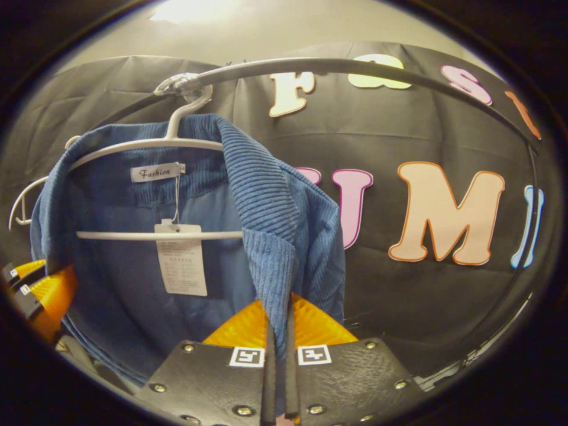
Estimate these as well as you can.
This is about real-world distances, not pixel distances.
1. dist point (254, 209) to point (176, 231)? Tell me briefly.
102 mm or so.
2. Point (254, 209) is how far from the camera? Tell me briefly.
Close to 111 mm.
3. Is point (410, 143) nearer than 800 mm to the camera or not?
Yes.
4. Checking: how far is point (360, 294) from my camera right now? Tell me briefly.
Around 532 mm.
